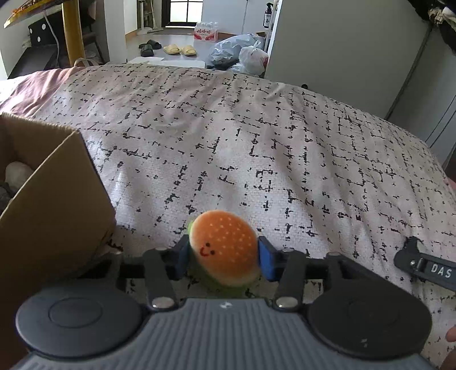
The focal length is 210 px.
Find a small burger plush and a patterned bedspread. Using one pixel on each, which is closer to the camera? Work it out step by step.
Small burger plush: at (225, 250), depth ~ 12.2 cm
Patterned bedspread: at (256, 137), depth ~ 24.0 cm
Depths: 12.2 < 24.0
Closer: small burger plush
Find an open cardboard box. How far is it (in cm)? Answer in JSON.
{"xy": [51, 205], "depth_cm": 7.9}
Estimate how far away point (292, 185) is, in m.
0.196
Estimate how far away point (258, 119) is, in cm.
26.4
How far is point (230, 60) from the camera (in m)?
1.203
